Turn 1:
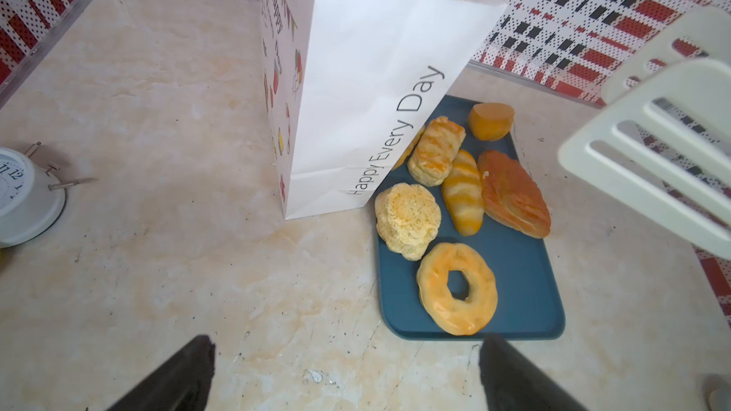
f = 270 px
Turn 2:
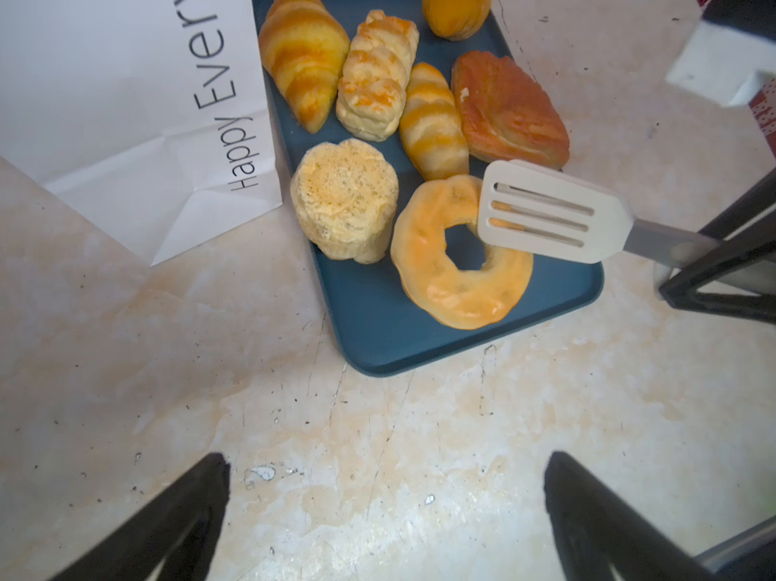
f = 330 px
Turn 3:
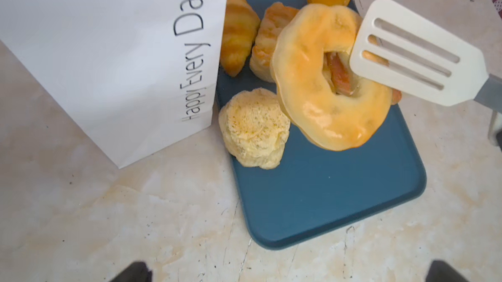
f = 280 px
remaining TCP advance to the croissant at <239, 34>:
320 mm.
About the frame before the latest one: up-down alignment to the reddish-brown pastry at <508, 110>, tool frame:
88 mm up.
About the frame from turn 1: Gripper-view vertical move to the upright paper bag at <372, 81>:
Up.
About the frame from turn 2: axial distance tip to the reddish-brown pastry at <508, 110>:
275 mm.
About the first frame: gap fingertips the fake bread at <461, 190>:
346 mm.
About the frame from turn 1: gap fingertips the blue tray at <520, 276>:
401 mm.
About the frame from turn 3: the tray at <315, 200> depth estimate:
363 mm.
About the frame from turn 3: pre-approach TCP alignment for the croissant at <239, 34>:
60 mm left, 11 mm up.
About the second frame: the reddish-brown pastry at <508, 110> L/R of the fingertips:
Right.
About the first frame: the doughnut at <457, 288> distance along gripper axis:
213 mm.
